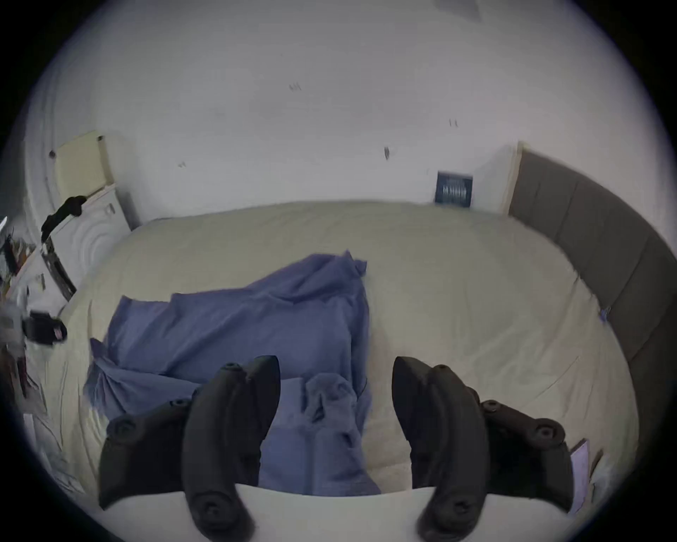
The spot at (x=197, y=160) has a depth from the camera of 70 centimeters.
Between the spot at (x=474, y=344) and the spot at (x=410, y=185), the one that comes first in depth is the spot at (x=474, y=344).
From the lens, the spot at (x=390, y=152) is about 67 centimeters away.
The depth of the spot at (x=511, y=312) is 28 centimeters.
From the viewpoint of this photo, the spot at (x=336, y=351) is 25 centimeters away.
